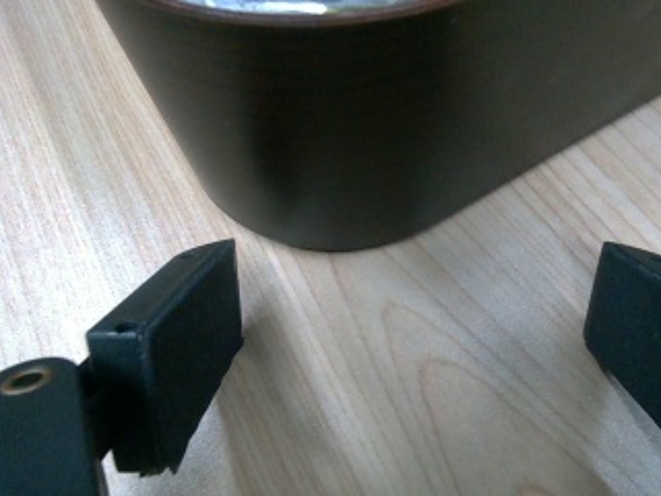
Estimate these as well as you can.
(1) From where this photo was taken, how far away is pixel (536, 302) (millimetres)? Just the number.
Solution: 101
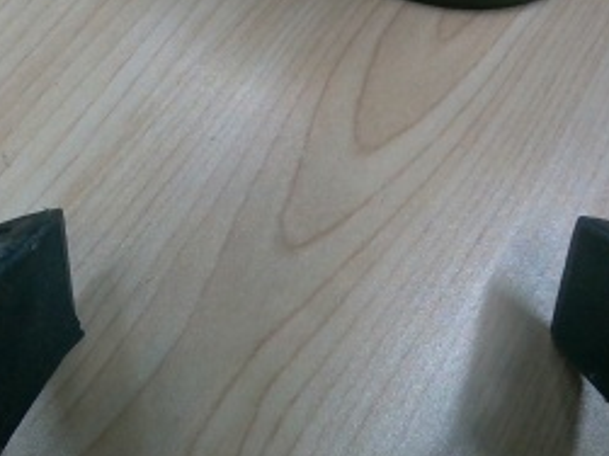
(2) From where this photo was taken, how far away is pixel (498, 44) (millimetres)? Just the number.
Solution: 130
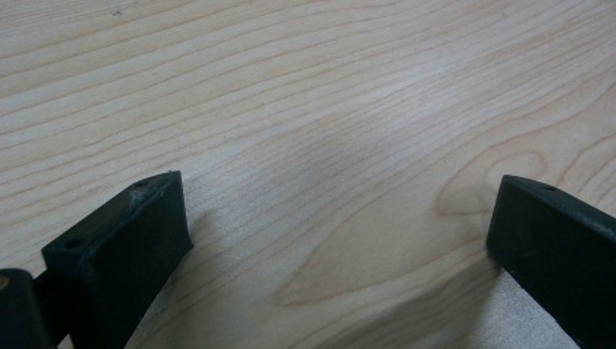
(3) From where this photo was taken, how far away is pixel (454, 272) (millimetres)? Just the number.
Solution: 93
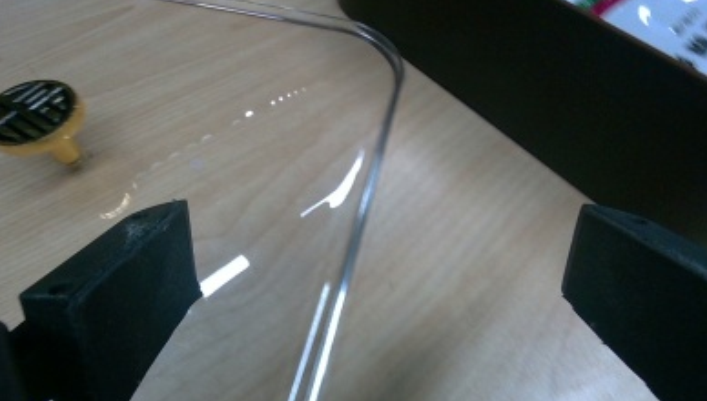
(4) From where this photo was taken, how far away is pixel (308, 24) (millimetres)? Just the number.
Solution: 223
